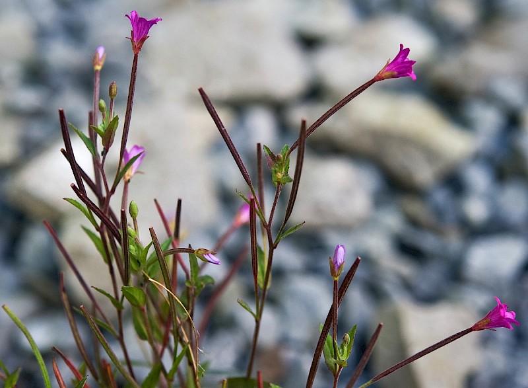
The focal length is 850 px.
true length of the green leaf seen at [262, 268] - 11 mm
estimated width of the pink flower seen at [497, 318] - 7 mm
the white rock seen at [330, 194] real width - 40 mm
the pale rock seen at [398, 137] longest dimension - 87 mm
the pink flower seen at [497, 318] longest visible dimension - 10 mm
